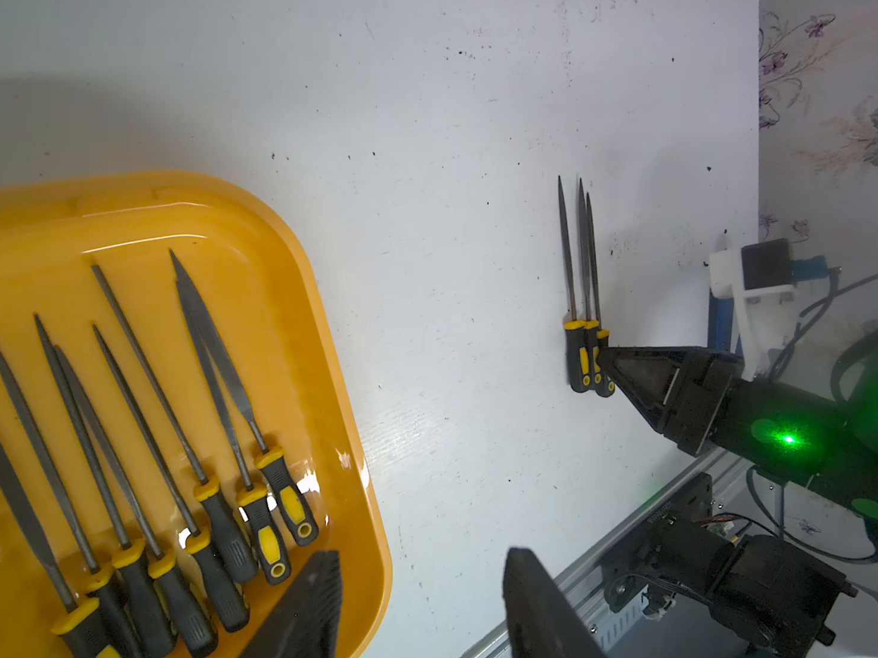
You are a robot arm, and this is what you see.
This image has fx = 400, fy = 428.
[request] left/right distance from the fingertips to the blade at <207, 330>
[A] 4.7 in to the left
[B] 4.7 in to the right
[reply] A
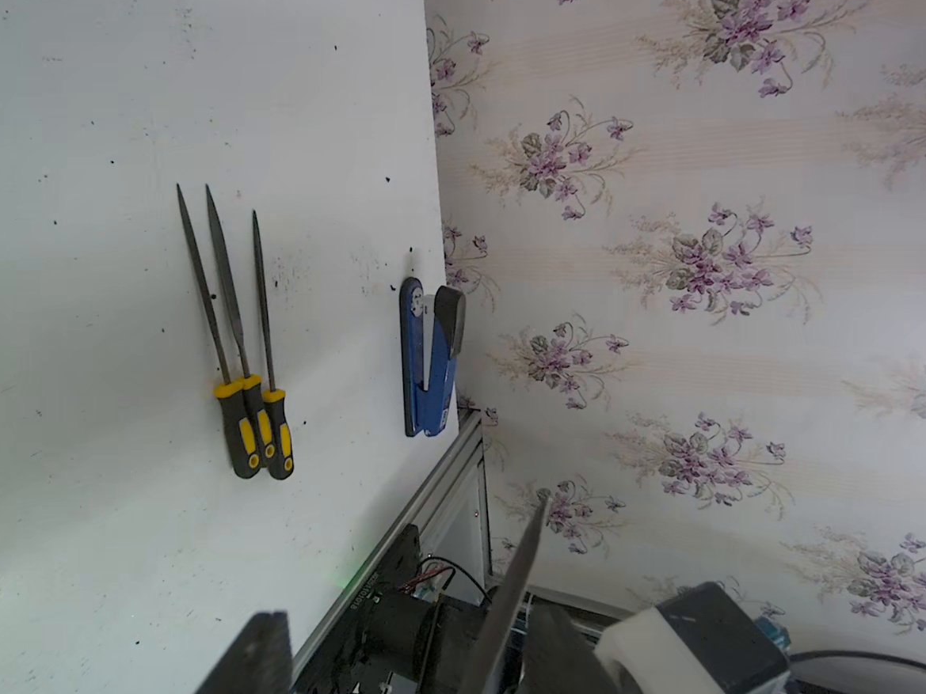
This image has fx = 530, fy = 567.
[request] left/right distance from the fingertips to the blade at <177, 186>
[A] 5.3 in to the left
[B] 5.3 in to the right
[reply] A
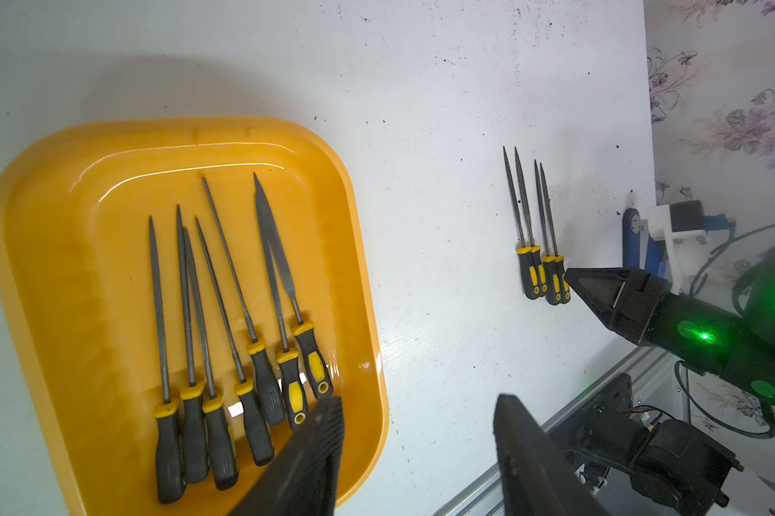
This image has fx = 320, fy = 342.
[request] left/right distance from the fingertips to the blade at <504, 146>
[A] 3.9 in to the right
[B] 3.9 in to the left
[reply] A
